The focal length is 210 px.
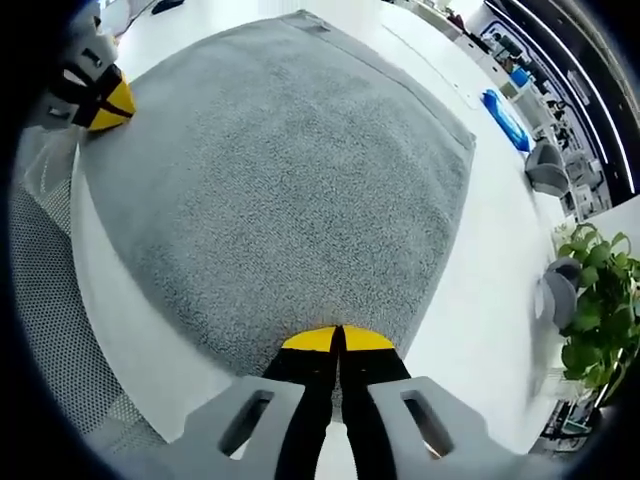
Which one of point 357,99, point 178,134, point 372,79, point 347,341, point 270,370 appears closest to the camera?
point 270,370

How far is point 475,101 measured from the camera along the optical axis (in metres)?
0.30

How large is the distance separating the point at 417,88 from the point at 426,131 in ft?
0.31

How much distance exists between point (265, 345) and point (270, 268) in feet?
0.15

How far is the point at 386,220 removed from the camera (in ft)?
0.47

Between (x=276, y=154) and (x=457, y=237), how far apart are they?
0.547 feet

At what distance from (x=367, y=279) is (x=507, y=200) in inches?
10.75

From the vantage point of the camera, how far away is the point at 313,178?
130 mm

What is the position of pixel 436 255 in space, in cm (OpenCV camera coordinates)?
(8.3, 1.8, 15.2)

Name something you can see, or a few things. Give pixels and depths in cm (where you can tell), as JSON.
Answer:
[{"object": "towel", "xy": [290, 170], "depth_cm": 12.7}, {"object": "potted plant", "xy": [590, 290]}]

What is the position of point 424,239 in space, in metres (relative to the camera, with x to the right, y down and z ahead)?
(0.070, 0.005, 0.149)

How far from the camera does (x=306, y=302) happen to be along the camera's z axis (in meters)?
0.11

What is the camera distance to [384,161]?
153mm

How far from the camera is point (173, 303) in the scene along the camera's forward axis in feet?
0.29

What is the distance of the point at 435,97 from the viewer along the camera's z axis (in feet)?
0.76

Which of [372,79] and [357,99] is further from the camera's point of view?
[372,79]

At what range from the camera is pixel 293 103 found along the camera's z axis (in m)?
0.14

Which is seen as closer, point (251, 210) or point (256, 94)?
point (251, 210)
